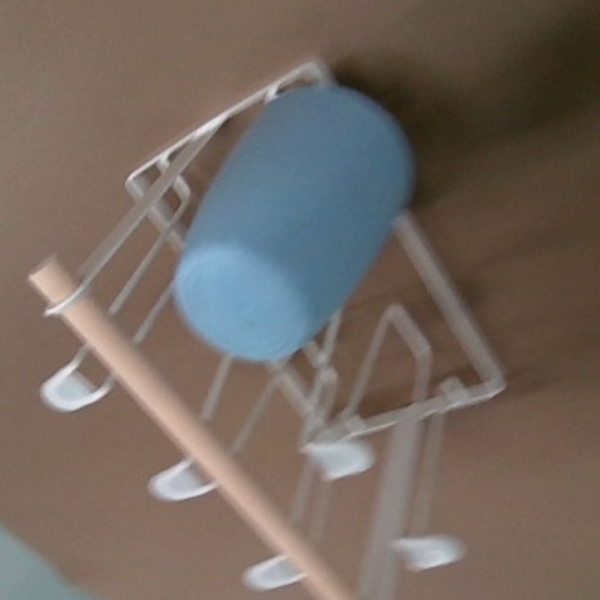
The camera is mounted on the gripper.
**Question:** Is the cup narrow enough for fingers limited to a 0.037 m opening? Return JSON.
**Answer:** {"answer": false}

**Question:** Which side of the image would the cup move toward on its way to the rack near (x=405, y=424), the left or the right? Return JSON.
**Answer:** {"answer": "right"}

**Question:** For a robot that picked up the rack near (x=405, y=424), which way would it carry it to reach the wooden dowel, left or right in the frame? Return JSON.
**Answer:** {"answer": "left"}

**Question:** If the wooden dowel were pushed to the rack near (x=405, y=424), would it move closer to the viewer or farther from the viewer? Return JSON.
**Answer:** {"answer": "farther"}

